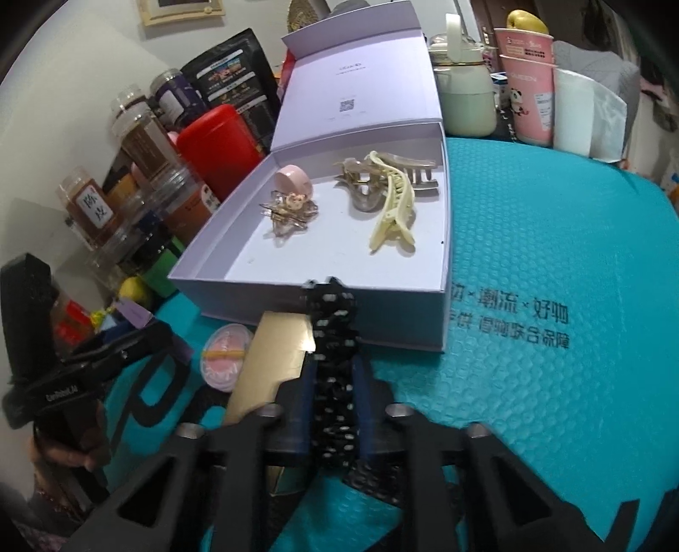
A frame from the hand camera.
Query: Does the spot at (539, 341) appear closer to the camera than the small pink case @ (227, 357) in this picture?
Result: yes
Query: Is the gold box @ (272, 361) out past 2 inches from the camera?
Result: yes
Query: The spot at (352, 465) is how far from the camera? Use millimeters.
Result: 117
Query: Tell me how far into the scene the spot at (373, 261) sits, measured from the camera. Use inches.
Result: 8.1
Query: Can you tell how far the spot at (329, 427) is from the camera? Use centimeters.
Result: 11.4
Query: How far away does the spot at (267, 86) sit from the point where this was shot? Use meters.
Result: 0.321
